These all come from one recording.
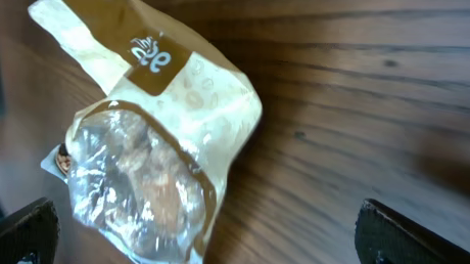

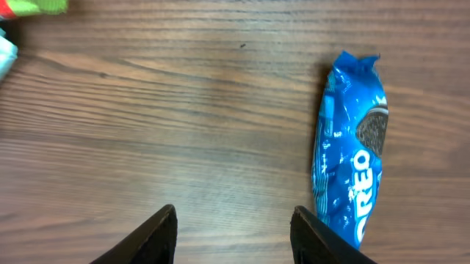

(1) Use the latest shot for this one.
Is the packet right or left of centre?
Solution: Right
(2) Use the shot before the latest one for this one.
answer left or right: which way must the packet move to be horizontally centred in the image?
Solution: Right
